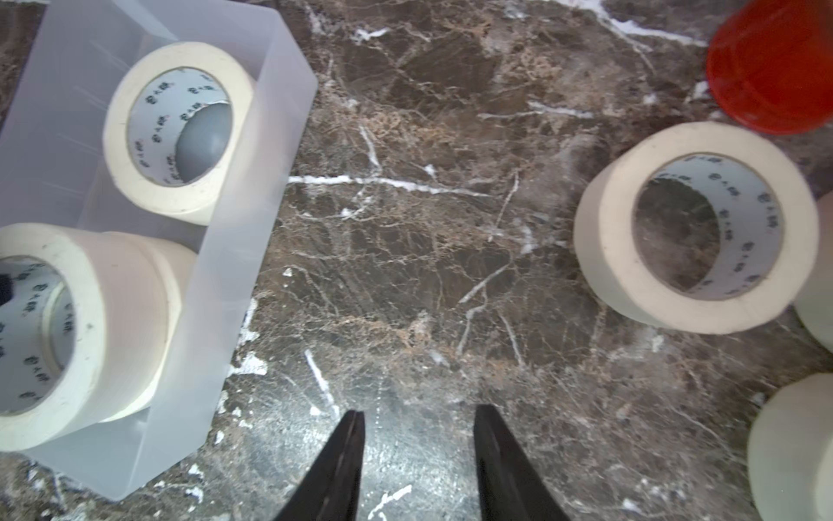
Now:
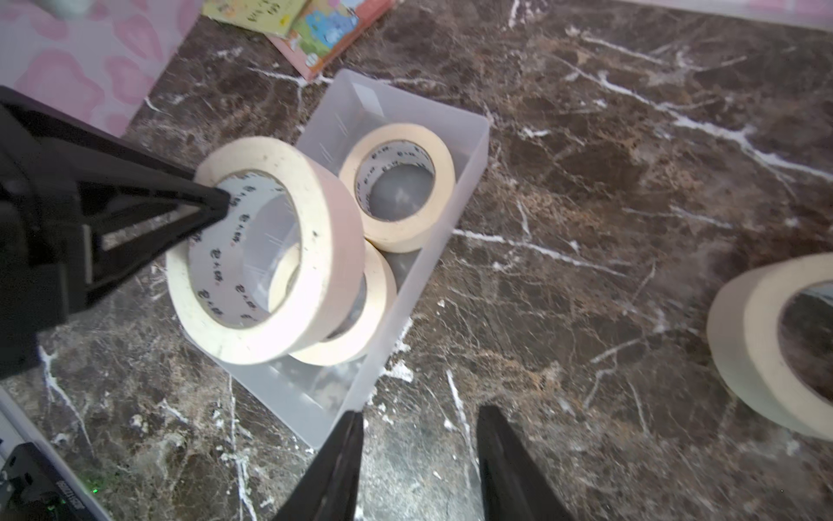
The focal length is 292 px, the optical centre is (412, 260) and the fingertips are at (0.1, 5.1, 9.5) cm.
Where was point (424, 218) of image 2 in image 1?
[223, 168]
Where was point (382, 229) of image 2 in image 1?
[178, 197]
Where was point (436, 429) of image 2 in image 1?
[302, 421]
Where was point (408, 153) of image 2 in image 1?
[204, 88]
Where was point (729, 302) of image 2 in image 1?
[589, 203]
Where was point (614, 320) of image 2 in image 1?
[480, 249]
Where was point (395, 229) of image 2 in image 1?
[194, 194]
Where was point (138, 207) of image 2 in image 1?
out of view
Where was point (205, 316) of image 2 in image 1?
out of view
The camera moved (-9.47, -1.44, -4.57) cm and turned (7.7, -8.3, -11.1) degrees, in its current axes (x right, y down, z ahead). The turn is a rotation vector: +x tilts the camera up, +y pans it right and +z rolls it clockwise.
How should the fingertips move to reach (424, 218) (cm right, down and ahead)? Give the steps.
Same point in image 1: (223, 168)
Lens distortion: small
With the camera's turn undone = (223, 168) rotated by (-7.7, 8.3, 11.1) degrees = (298, 188)
Disparity in x = 298 − 424 = -126 px
Pixels from centre = 298 − 412 = -114 px
Depth = (focal length × move right − pixels from centre × move ahead) ÷ disparity = (292 × (-9.47) − (-114) × (-4.57)) ÷ (-126) = (-2765.24 − 520.98) ÷ (-126) = -3286.22 ÷ (-126) = 26.1 cm
Right of the camera ≈ 1.0 cm
Down from the camera ≈ -3.6 cm
From the fingertips = (right, down, depth) − fingertips = (1.0, -3.6, 26.1) − (0.1, 5.1, 9.5) = (0.9, -8.7, 16.6) cm
Would the fingertips close on that exact spot? no
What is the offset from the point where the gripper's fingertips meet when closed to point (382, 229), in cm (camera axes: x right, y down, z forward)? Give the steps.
Same point in image 1: (178, 197)
Lens distortion: small
With the camera's turn undone = (178, 197) rotated by (-7.7, 8.3, 11.1) degrees = (256, 206)
Disparity in x = 256 − 382 = -126 px
Pixels from centre = 256 − 412 = -156 px
Depth = (focal length × move right − pixels from centre × move ahead) ÷ disparity = (292 × (-9.47) − (-156) × (-4.57)) ÷ (-126) = (-2765.24 − 712.92) ÷ (-126) = -3478.16 ÷ (-126) = 27.6 cm
Right of the camera = (x − centre x) × depth ÷ focal length = (382 − 412) × 27.6 ÷ 292 = -2.8 cm
Down from the camera = (y − centre y) × depth ÷ focal length = (229 − 260) × 27.6 ÷ 292 = -2.9 cm
From the fingertips = (right, down, depth) − fingertips = (-2.8, -2.9, 27.6) − (0.1, 5.1, 9.5) = (-2.9, -8.0, 18.1) cm
Would the fingertips close on that exact spot? no
